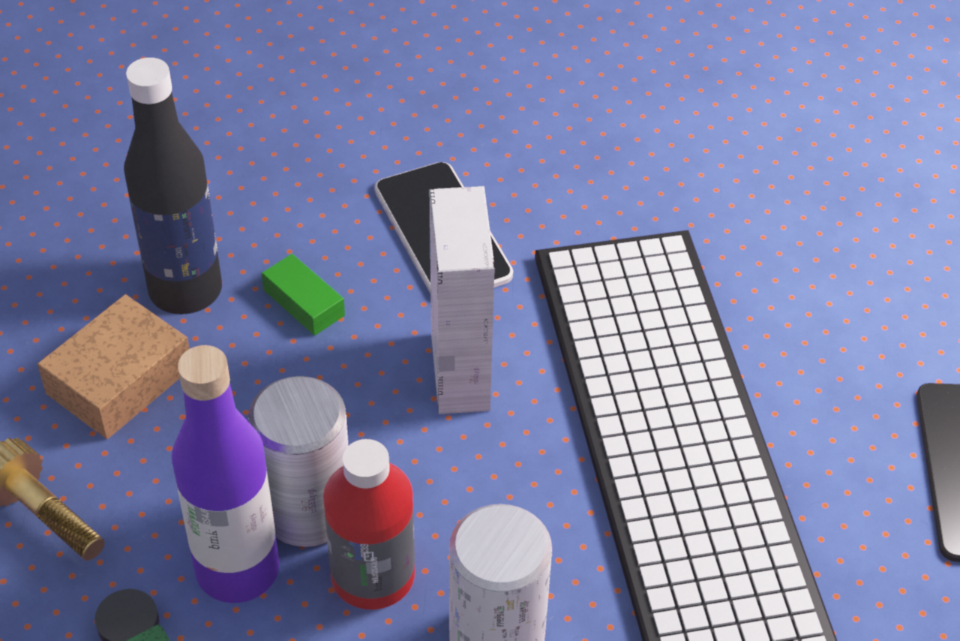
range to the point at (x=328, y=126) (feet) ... 5.1
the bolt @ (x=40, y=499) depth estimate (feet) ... 4.1
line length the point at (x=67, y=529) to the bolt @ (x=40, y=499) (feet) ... 0.1
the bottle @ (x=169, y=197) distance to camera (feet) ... 4.3
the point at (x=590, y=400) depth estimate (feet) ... 4.4
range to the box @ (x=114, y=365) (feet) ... 4.3
